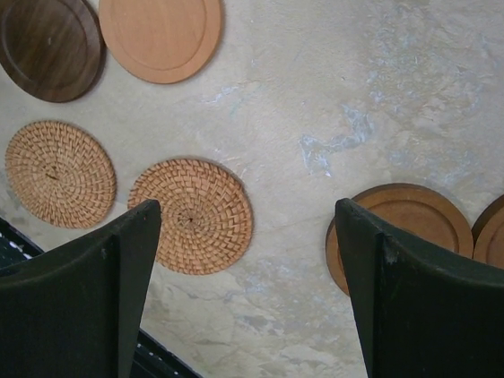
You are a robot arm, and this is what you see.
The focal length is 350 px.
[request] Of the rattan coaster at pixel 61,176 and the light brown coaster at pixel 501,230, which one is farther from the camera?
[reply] the rattan coaster
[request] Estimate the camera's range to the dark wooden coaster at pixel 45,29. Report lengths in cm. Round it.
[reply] 26cm
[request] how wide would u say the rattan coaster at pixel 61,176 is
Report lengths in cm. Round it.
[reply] 10cm
